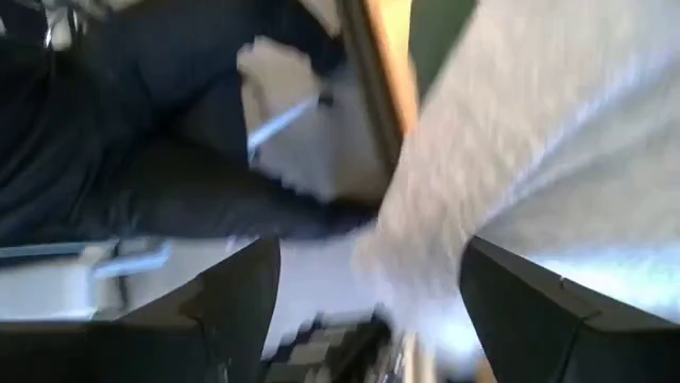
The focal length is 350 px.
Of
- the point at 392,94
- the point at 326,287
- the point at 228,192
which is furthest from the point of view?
the point at 326,287

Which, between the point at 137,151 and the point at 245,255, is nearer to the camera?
the point at 245,255

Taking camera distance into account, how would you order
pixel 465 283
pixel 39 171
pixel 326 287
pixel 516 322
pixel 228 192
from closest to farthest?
pixel 516 322
pixel 465 283
pixel 39 171
pixel 228 192
pixel 326 287

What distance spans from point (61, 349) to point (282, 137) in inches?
47.27

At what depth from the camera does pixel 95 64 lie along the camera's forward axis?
1.716 ft

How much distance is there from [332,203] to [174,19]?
0.509 metres

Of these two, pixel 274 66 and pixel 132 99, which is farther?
pixel 274 66

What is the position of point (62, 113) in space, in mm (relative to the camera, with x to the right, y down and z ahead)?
(-387, -111, 475)

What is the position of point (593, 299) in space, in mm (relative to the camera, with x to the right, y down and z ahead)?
(46, 19, 62)

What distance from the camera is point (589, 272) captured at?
11.7 centimetres

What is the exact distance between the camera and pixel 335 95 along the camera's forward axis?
3.642 ft

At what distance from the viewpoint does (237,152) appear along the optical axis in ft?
2.307

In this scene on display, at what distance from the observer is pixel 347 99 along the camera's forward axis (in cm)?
108.9

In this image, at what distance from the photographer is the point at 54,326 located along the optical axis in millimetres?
35

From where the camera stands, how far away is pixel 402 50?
26.3cm

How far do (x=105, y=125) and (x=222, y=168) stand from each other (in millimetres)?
184

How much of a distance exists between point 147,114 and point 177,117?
0.070 metres

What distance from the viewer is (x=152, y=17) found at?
0.552m

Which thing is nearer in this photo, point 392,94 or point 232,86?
point 392,94

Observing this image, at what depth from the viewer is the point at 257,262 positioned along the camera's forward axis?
81 mm

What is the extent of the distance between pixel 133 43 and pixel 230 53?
0.170 m

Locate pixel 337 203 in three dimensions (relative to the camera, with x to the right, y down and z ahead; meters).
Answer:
(-0.005, 0.029, 0.891)

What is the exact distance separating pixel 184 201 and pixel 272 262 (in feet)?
1.687
